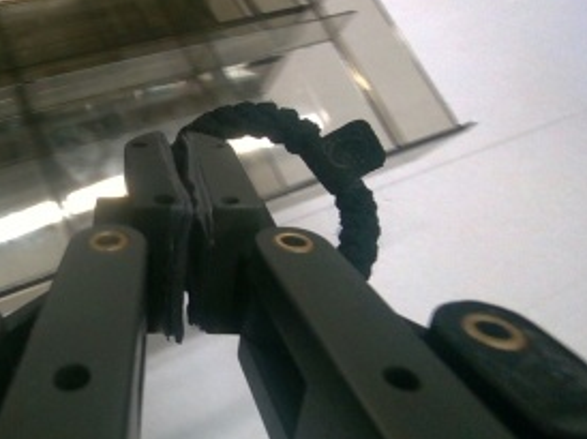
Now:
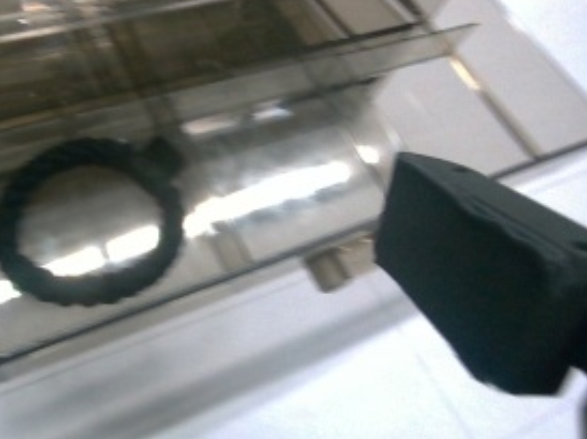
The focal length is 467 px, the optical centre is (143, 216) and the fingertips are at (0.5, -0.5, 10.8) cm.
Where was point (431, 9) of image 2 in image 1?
out of view
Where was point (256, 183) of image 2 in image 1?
[120, 171]
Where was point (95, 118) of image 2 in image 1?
out of view
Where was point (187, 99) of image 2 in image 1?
[60, 83]
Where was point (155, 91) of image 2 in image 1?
[30, 73]
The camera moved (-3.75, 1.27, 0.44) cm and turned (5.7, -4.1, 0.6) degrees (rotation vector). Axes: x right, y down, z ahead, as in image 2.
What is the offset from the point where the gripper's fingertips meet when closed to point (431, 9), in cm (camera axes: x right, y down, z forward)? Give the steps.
In image 1: out of view, so can't triangulate
Depth ≈ 21.2 cm
Right of the camera ≈ 13.2 cm
Down from the camera ≈ -9.5 cm
Offset = (right, down, depth) − fingertips = (13.2, -9.5, 21.2) − (0.5, -0.5, 10.8) = (12.7, -9.0, 10.4) cm
Is that point where the fingertips would close? no
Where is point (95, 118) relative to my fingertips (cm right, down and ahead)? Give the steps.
In image 1: out of view, so can't triangulate
Depth ≈ 18.4 cm
Right of the camera = (x − centre x) × depth ÷ focal length = (95 − 143) × 18.4 ÷ 467 = -1.9 cm
Down from the camera = (y − centre y) × depth ÷ focal length = (118 − 216) × 18.4 ÷ 467 = -3.9 cm
Offset = (right, down, depth) − fingertips = (-1.9, -3.9, 18.4) − (0.5, -0.5, 10.8) = (-2.4, -3.4, 7.6) cm
Is that point where the fingertips would close? no
